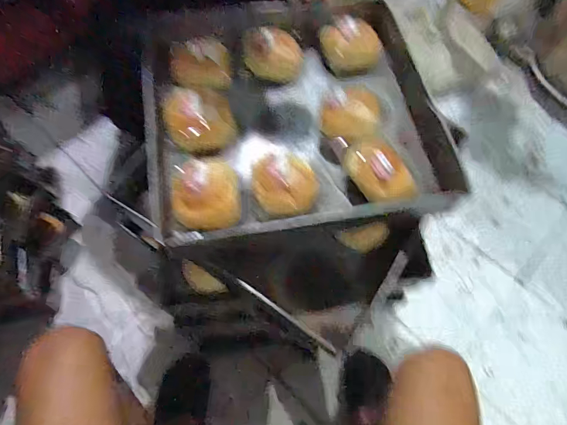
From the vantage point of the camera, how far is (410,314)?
1042 millimetres

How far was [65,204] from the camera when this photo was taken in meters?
1.173

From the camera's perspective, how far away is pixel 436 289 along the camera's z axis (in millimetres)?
1046

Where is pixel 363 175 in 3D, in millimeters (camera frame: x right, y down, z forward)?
(111, -52, 546)

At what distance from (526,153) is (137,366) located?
53.04 inches

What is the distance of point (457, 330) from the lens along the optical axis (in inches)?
39.55

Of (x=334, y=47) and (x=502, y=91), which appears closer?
(x=334, y=47)

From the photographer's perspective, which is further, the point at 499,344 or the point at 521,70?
the point at 521,70

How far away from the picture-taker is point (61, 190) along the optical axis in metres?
1.191

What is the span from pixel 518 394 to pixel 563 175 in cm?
69.2

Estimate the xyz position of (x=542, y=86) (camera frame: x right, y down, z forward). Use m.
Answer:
(0.935, -0.454, 1.423)

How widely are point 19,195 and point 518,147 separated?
1.480 meters

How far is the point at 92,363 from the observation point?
0.526 metres

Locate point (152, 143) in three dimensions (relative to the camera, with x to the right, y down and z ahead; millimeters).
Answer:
(-186, -98, 556)

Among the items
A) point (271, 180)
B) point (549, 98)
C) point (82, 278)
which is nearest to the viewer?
point (271, 180)

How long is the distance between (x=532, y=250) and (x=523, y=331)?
0.818 feet

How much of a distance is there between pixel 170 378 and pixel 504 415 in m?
0.788

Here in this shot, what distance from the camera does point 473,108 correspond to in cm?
147.6

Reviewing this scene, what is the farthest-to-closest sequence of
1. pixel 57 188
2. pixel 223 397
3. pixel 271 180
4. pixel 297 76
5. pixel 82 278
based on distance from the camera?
1. pixel 57 188
2. pixel 82 278
3. pixel 223 397
4. pixel 297 76
5. pixel 271 180

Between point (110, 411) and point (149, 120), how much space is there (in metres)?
0.401

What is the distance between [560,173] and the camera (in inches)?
48.18

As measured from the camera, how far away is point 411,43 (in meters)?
1.439

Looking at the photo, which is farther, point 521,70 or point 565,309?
point 521,70
